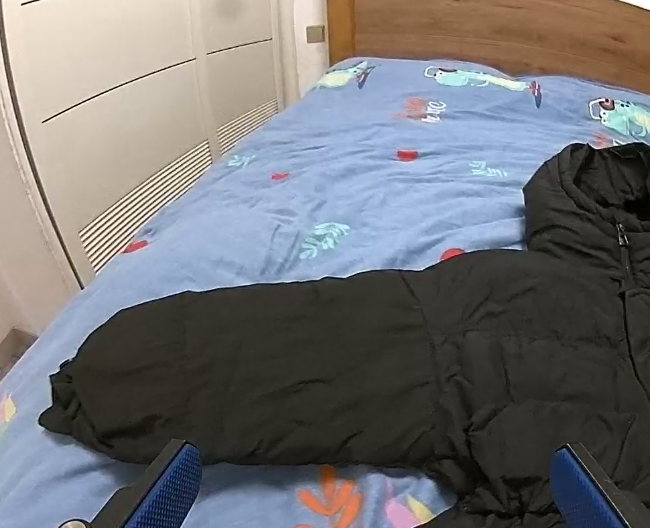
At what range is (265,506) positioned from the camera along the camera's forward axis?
0.285 metres

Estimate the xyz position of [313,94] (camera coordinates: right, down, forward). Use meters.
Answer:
(-0.047, -0.551, 1.259)

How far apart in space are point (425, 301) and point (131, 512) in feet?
1.167

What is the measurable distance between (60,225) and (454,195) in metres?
0.873

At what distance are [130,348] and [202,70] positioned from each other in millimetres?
1224

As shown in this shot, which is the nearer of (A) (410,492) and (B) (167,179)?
(A) (410,492)

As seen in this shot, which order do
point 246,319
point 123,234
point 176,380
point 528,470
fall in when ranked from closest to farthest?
1. point 528,470
2. point 176,380
3. point 246,319
4. point 123,234

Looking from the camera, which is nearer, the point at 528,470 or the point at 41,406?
the point at 528,470

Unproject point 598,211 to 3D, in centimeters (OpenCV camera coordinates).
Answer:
(35.3, -8.2, 45.1)

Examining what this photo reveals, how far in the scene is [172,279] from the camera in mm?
477

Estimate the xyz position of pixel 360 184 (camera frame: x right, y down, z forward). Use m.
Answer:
(0.060, -0.139, 0.709)

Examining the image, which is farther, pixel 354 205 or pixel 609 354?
pixel 354 205

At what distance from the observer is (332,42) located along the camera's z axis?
5.435 feet

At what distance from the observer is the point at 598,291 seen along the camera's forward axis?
0.387 metres

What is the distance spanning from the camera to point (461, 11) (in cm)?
139.9

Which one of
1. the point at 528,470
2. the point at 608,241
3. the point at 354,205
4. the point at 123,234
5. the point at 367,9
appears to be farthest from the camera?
the point at 367,9

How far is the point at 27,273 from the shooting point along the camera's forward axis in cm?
91.9

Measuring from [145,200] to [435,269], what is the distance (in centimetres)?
97.4

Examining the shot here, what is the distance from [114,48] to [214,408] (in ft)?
3.353

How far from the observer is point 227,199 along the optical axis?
70.6 cm

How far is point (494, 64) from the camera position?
1.469 metres

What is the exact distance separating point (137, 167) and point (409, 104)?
789mm

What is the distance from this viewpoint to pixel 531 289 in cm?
38.8
